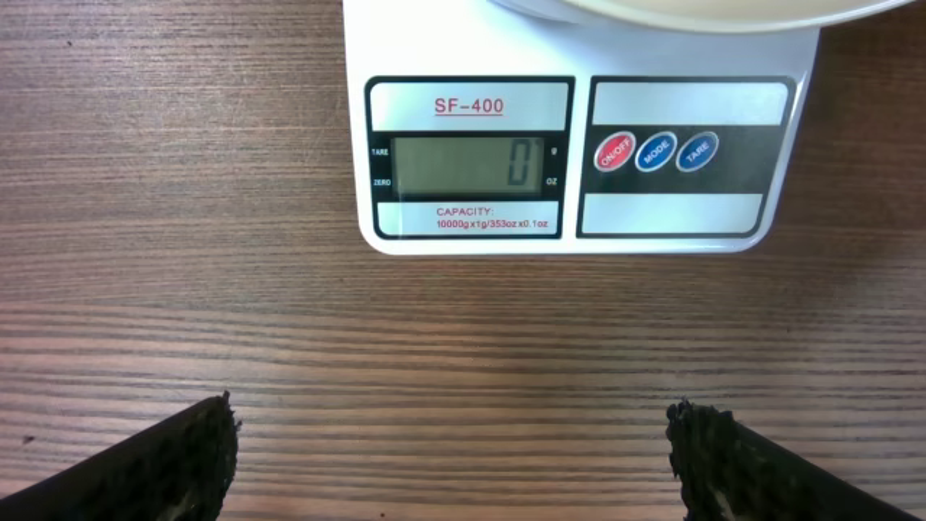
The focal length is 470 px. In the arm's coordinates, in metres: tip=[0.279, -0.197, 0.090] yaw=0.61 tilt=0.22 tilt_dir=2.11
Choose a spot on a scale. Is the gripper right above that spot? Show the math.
Scale: pixel (560, 138)
Where the gripper would land: (457, 285)
Offset right in the image ~ 0.034 m
Offset up in the image ~ 0.059 m
Image right, in the arm's axes = (cos(yaw), sin(yaw)) = (cos(0.61), sin(0.61)) = (0.820, 0.573)
Image up, in the arm's axes = (-sin(yaw), cos(yaw)) = (-0.573, 0.820)
Move = offset right * image right + offset up * image up = 0.034 * (0.820, 0.573) + 0.059 * (-0.573, 0.820) = (-0.006, 0.068) m
Target = tip + move = (0.279, -0.197) + (-0.006, 0.068) = (0.273, -0.129) m
Distance to move = sqrt((-0.006)**2 + 0.068**2) = 0.068 m
Lined up (within 0.02 m)? 0.068 >= 0.02, so no
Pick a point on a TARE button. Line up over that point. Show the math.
TARE button: pixel (699, 151)
Where the gripper would land: (457, 285)
Offset right in the image ~ 0.083 m
Offset up in the image ~ 0.056 m
Image right, in the arm's axes = (cos(yaw), sin(yaw)) = (cos(0.61), sin(0.61)) = (0.820, 0.573)
Image up, in the arm's axes = (-sin(yaw), cos(yaw)) = (-0.573, 0.820)
Move = offset right * image right + offset up * image up = 0.083 * (0.820, 0.573) + 0.056 * (-0.573, 0.820) = (0.036, 0.093) m
Target = tip + move = (0.279, -0.197) + (0.036, 0.093) = (0.315, -0.104) m
Distance to move = sqrt(0.036**2 + 0.093**2) = 0.100 m
Lined up already (within 0.02 m)? 0.100 >= 0.02, so no
